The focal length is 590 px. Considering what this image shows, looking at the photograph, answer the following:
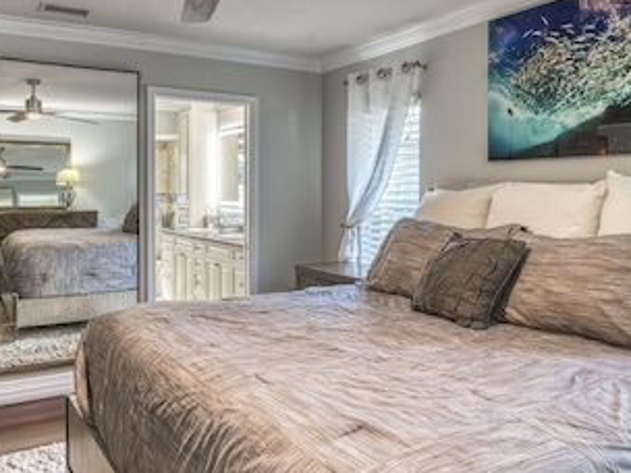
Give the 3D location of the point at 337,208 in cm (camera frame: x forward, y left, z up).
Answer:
(493, -17, 25)

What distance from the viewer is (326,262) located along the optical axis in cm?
488

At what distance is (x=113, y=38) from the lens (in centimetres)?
399

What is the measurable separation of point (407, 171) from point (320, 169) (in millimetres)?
1059

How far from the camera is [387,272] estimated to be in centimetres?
300

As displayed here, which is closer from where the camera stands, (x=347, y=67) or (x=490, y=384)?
(x=490, y=384)

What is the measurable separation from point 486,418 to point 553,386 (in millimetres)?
339

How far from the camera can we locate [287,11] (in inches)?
140

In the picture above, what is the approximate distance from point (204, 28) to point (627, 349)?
320 centimetres

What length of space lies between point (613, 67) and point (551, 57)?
0.34 m

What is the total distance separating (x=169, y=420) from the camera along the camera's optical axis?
1.61 meters

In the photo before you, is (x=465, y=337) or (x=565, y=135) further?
(x=565, y=135)

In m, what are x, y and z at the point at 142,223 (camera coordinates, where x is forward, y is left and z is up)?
(4.25, 1.28, 0.11)

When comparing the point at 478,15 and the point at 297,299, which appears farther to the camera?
the point at 478,15

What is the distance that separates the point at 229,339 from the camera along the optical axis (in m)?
2.06

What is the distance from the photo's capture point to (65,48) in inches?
153

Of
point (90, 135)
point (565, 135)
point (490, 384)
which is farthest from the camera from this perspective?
point (90, 135)

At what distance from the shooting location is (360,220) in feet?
14.7

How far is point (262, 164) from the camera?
4763mm

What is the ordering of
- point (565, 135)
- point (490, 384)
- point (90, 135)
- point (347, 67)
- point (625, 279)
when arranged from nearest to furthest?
point (490, 384) < point (625, 279) < point (565, 135) < point (90, 135) < point (347, 67)

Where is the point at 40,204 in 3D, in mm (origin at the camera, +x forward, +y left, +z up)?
(3858, 1855, 225)

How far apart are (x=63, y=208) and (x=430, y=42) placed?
8.96ft

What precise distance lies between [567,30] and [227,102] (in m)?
2.55
